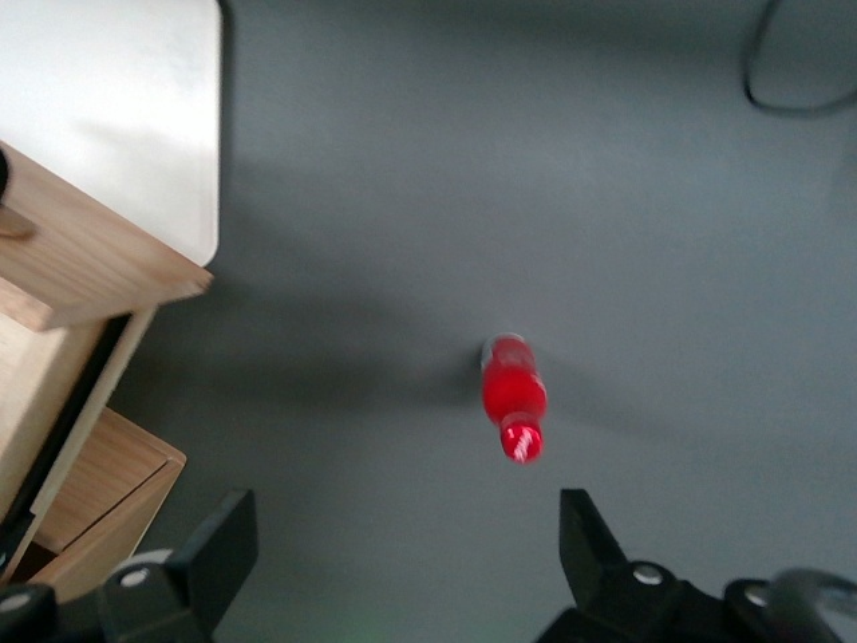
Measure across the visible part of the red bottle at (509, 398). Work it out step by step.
True size ≈ 5.0 cm
Edge pixels: (482, 398), (545, 398)
Apparent size = 545 - 482 = 63 px
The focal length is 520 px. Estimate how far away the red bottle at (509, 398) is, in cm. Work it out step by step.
Depth = focal length · true size / apparent size = 520 · 5.0 / 63 = 41.3 cm
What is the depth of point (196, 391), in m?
0.564
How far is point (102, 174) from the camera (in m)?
0.510
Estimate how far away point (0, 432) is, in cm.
26.8
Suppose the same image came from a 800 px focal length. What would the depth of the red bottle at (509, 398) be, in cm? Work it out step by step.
Depth = focal length · true size / apparent size = 800 · 5.0 / 63 = 63.5 cm
